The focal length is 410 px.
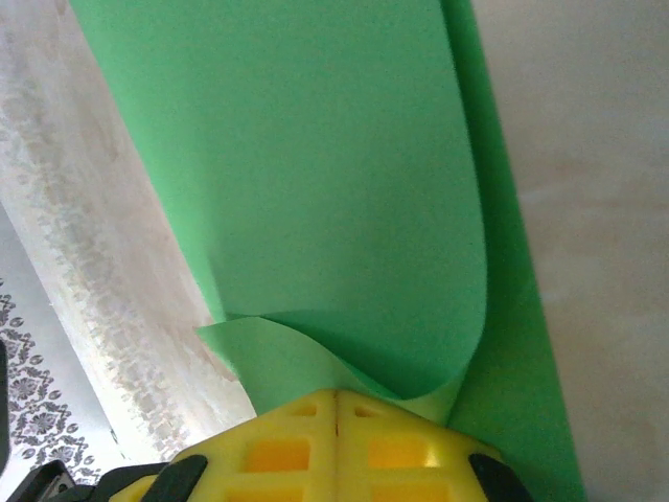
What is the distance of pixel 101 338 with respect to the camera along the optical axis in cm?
33.0

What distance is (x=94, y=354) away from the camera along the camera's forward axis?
40.3 centimetres

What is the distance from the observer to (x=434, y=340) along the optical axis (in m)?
0.066

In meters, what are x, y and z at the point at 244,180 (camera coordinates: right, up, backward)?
(-0.019, 0.016, -0.088)

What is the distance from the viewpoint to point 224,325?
126 millimetres

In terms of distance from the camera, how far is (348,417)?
0.076 metres

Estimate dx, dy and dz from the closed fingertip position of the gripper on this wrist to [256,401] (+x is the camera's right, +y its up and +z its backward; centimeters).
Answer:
(-2.5, -1.0, -3.5)

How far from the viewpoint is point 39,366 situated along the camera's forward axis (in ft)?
1.858

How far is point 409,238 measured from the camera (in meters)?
0.062

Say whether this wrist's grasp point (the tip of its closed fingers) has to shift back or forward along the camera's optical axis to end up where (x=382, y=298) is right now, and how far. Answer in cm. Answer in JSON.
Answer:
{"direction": "back", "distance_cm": 2.2}

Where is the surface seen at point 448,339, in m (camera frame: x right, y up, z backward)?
(0.018, -0.013, -0.064)

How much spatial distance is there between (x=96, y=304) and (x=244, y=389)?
7.89 inches

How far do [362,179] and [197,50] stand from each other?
0.047 meters

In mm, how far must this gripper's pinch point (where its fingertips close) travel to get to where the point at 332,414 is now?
18

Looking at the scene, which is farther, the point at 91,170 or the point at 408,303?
the point at 91,170

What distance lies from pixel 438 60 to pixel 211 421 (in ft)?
0.595

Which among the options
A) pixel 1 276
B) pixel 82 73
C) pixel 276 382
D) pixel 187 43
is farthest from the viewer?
pixel 1 276

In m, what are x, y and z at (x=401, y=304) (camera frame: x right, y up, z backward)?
(0.011, -0.008, -0.068)

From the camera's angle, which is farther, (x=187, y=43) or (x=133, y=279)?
(x=133, y=279)

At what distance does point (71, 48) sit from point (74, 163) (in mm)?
67

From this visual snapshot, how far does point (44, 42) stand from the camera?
0.490 feet

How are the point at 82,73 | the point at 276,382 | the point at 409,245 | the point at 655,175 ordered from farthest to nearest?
the point at 82,73, the point at 276,382, the point at 409,245, the point at 655,175

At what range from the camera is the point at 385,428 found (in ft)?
0.236

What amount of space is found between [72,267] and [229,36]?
28.9 cm

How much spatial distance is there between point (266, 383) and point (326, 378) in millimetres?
31

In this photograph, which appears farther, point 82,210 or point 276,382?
point 82,210

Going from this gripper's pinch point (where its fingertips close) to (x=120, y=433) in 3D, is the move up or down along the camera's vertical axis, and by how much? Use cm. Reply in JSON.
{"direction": "down", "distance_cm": 19.9}
